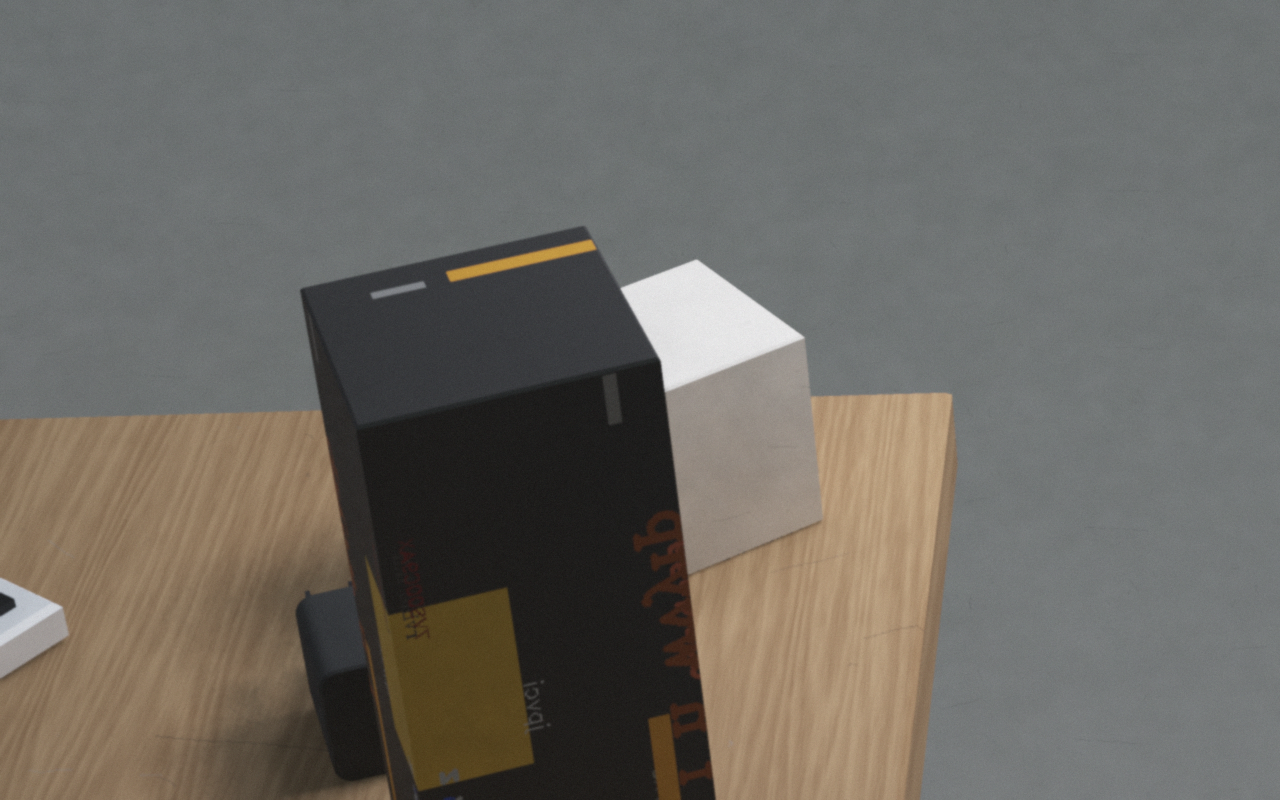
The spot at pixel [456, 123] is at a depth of 11.4 feet.
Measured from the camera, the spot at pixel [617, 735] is 3.1 feet away.
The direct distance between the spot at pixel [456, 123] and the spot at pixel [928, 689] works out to 7.9 feet.
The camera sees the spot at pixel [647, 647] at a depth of 3.1 feet.
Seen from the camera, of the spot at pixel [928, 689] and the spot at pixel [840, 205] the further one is the spot at pixel [840, 205].
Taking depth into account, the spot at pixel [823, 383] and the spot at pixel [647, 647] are 6.8 feet apart.
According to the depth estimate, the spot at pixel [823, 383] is 9.8 feet from the camera.
